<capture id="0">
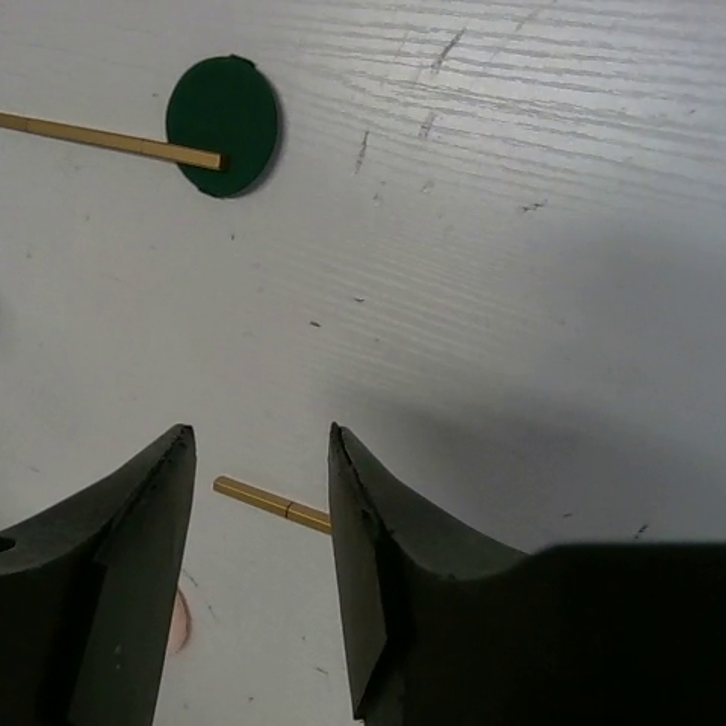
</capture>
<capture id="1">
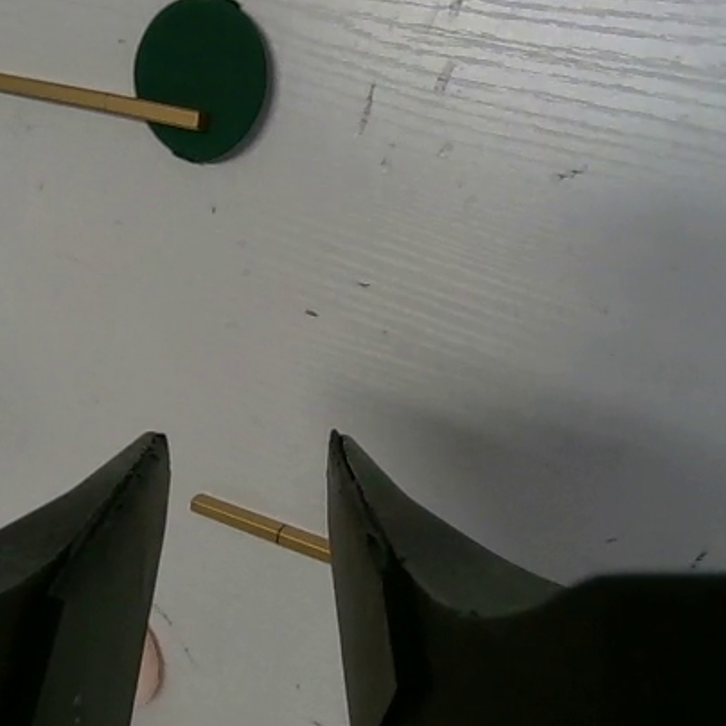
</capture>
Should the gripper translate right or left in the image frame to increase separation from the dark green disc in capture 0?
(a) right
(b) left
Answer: (a) right
